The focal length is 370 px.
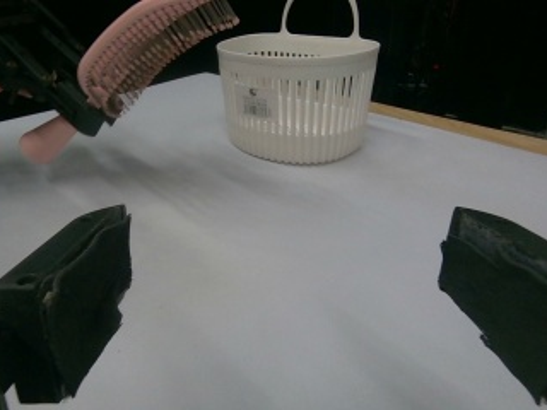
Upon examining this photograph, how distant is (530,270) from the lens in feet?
0.239

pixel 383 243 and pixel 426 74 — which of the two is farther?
pixel 426 74

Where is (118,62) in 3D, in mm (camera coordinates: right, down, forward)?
(-100, -92, 233)

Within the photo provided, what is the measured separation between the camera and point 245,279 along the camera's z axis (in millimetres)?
233

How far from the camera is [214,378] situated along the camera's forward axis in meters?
0.176

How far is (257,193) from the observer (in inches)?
12.66

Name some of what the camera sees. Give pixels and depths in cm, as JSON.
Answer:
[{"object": "basket", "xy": [299, 94], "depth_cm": 32.1}, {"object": "brush", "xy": [142, 43], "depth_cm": 22.7}]

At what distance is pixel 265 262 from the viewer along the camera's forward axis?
0.808 ft

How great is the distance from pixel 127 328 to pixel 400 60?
192.9cm

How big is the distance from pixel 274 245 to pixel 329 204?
0.070m

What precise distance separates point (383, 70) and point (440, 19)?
1.576 feet

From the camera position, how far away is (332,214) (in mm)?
294

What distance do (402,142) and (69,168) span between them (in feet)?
1.151

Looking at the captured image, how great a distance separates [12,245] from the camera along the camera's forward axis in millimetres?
262

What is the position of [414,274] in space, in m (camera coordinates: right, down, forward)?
(0.087, 0.043, 0.237)

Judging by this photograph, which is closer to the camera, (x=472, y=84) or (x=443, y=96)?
(x=472, y=84)

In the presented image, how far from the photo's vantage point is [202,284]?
9.02 inches

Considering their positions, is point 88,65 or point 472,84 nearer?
point 88,65
